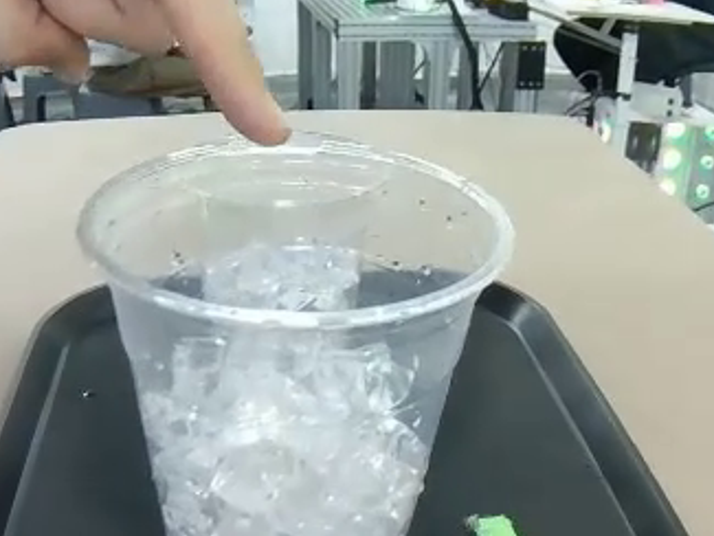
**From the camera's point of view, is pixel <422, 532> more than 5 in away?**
yep

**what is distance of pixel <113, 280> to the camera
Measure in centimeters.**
14.2 cm

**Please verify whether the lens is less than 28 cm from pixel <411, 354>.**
yep

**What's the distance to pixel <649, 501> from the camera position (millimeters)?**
292 mm

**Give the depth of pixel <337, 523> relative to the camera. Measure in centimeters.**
16.8 cm

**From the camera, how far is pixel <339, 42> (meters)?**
2.327 m

